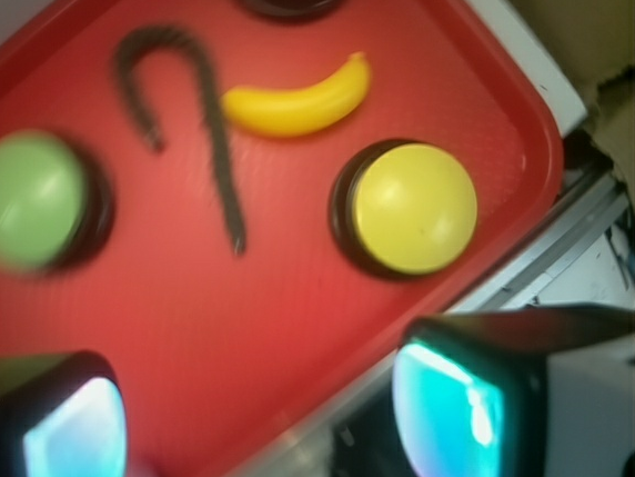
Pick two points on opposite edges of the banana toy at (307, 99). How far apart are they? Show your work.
Real span ≈ 9.2 cm
Opposite edges: (231, 122), (370, 82)
Span in pixels = √((370 - 231)² + (122 - 82)²) = 145 px
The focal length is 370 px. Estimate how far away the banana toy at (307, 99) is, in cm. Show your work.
Distance = focal length × real span / span in pixels = 370 × 9.2 / 145 = 23.5 cm
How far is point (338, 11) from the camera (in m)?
0.239
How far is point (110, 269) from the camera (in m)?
0.239
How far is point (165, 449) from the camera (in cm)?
23.7
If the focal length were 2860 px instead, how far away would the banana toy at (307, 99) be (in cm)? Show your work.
Distance = focal length × real span / span in pixels = 2860 × 9.2 / 145 = 181.5 cm
